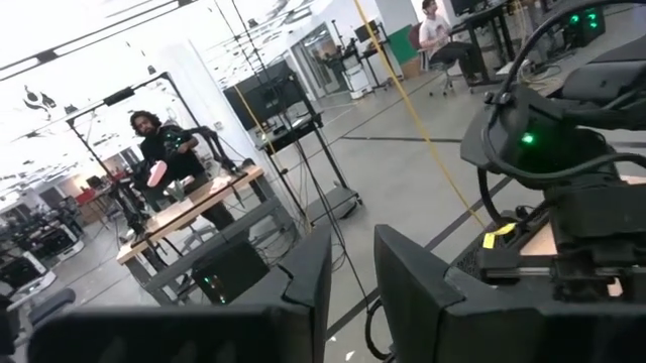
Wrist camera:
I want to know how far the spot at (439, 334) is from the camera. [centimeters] 6.1
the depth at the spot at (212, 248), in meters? 2.531
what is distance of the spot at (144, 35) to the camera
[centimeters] 298.4
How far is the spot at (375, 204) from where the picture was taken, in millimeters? 3122
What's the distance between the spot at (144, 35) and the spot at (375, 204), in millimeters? 2660
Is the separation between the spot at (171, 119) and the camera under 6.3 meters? yes
